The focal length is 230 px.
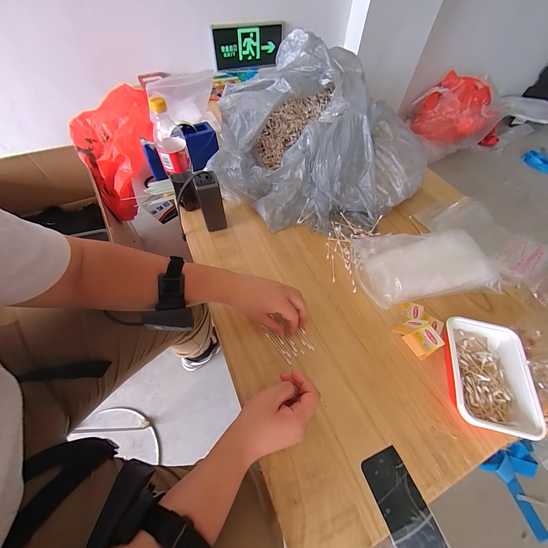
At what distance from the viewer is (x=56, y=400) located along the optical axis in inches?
13.72

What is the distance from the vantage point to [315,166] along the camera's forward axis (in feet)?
1.688

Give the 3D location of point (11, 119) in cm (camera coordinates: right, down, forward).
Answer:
(-136.9, -80.5, 121.1)

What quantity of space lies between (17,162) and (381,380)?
1392mm

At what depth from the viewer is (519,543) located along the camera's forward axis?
2.156ft

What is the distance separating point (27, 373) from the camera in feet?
1.028

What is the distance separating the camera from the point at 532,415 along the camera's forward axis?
355 millimetres

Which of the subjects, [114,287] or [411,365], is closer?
[114,287]

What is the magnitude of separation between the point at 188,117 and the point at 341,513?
1002 mm

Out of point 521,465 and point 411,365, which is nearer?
point 411,365

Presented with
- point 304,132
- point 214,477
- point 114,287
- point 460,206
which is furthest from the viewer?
point 460,206

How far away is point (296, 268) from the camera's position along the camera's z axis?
0.512 m

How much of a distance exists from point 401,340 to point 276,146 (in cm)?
64.1

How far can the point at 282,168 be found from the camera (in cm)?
54.1

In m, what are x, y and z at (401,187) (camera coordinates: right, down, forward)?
(0.313, -0.213, 0.572)

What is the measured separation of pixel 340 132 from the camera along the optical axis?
0.515 meters

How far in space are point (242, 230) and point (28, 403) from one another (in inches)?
18.33

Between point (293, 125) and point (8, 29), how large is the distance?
1405 millimetres

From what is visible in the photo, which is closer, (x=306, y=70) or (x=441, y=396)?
(x=441, y=396)

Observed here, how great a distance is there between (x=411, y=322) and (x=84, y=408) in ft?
1.946

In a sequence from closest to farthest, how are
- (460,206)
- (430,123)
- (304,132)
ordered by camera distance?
(304,132), (460,206), (430,123)

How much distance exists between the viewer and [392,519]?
0.310 meters

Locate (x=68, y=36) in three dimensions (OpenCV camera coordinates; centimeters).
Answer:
(-97.1, -112.4, 110.0)
